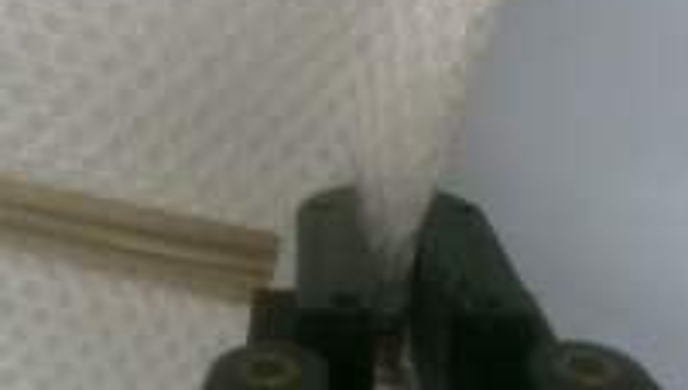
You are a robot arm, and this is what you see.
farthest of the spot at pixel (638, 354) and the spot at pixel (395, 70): the spot at pixel (638, 354)
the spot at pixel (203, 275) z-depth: 116mm
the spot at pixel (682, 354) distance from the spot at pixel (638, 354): 9mm
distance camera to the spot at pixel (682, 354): 161mm
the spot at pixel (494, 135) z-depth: 159mm
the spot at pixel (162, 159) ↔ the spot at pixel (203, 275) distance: 19mm
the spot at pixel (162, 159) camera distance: 112mm
